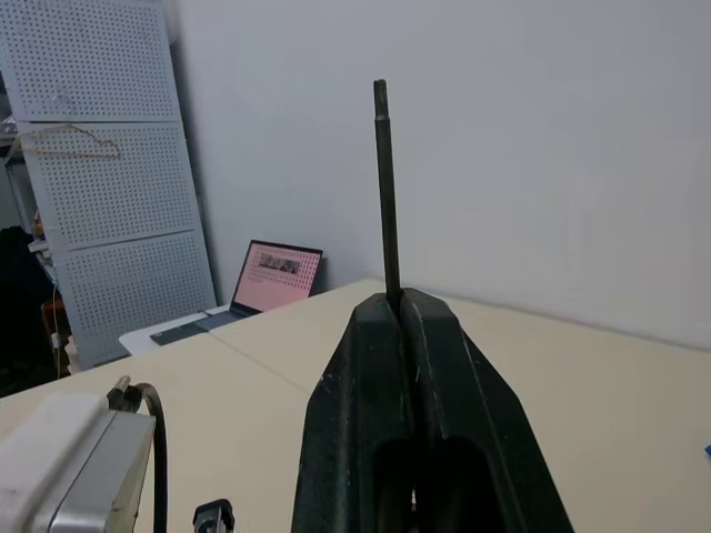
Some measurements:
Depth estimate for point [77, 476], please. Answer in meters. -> 0.100 m
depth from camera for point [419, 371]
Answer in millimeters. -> 69 mm
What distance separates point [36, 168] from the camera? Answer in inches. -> 47.7 in
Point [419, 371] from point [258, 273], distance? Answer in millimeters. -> 1221 mm
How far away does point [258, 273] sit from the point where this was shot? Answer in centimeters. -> 126.0 cm
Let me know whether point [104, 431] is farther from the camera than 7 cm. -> yep
